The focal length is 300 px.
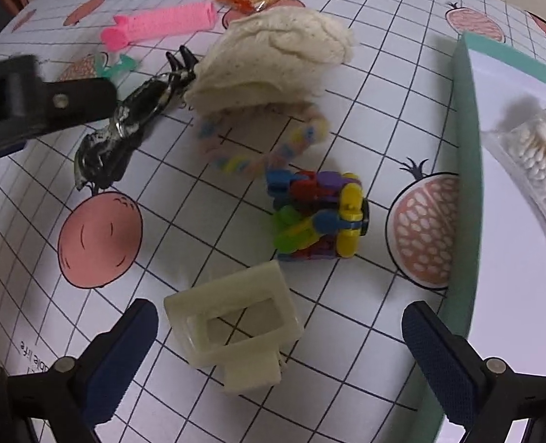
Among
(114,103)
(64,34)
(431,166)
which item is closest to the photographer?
(114,103)

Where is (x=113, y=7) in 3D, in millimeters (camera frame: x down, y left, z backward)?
(-262, 198, -259)

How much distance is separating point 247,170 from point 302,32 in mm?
78

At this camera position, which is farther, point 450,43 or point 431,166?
point 450,43

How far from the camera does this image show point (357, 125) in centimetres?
16.4

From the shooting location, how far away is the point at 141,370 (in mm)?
136

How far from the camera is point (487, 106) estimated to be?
156 mm

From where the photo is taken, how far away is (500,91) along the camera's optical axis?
0.16 metres

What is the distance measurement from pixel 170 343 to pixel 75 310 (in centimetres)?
7.0

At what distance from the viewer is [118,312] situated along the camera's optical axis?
0.15m

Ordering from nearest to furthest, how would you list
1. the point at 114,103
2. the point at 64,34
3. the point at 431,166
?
the point at 114,103
the point at 431,166
the point at 64,34

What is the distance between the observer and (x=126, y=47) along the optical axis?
0.22 metres

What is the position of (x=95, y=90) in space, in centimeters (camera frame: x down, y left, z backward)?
(-5.3, 7.3, -9.9)

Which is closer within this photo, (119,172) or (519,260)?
(519,260)

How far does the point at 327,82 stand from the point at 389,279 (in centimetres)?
12.7

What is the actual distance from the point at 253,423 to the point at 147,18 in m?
0.30

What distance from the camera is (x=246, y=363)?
109 millimetres

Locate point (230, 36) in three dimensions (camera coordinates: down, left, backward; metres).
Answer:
(-0.108, 0.025, -0.150)

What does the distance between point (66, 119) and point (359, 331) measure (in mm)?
154

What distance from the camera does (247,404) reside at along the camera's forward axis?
0.413 ft

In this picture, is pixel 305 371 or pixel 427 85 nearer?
pixel 305 371

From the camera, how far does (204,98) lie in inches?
5.07

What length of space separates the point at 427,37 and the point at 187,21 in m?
0.20
